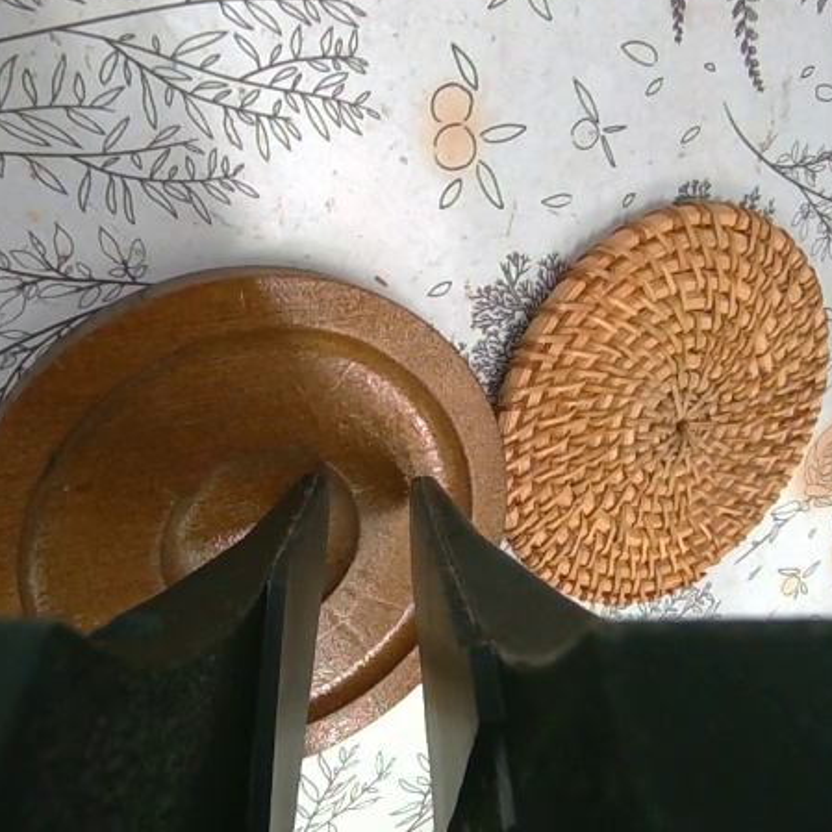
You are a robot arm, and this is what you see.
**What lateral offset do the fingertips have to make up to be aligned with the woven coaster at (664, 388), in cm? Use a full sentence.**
In the left-right direction, the woven coaster at (664, 388) is displaced from the claw by 7.3 centimeters right.

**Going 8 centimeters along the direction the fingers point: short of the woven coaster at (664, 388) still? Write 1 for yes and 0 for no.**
0

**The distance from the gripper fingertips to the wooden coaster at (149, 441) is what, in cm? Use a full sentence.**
Measured at the fingertips, my distance to the wooden coaster at (149, 441) is 4.4 centimeters.

